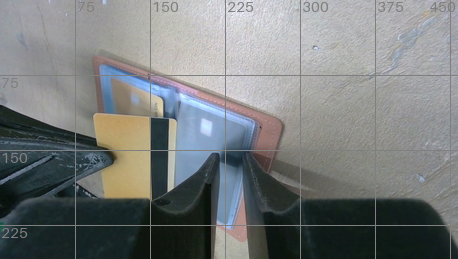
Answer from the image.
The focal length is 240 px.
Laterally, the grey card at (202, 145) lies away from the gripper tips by 20 millimeters left.
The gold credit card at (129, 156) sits 76 millimeters from the gripper's fingertips.
